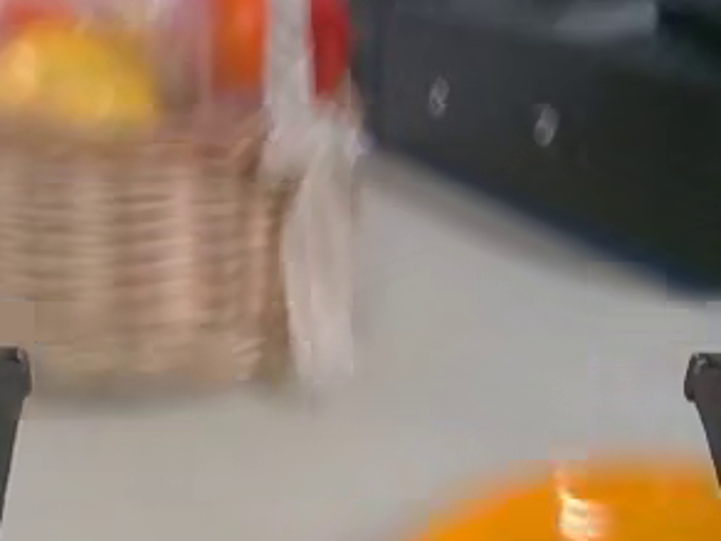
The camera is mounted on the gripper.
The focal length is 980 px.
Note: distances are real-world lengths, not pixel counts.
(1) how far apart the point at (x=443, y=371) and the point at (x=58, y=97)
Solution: About 19.3 cm
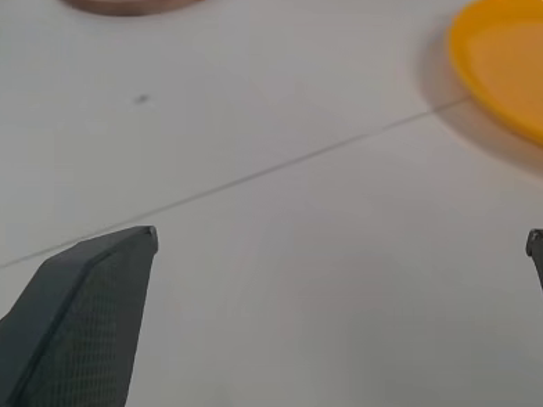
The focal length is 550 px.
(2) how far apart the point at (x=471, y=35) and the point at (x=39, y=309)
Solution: About 34.4 cm
